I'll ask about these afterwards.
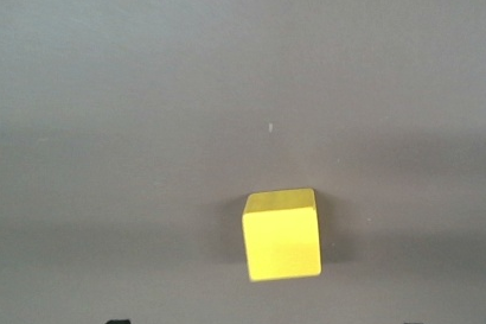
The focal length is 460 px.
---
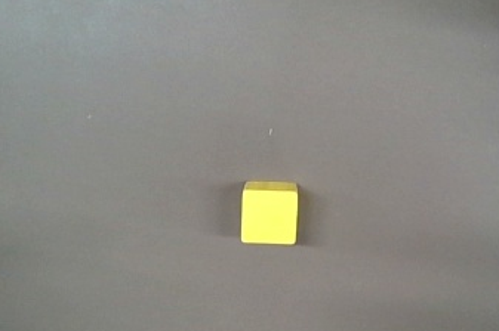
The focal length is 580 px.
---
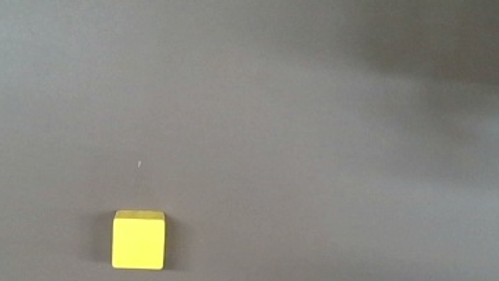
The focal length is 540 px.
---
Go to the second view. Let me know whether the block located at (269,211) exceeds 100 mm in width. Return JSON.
{"value": false}
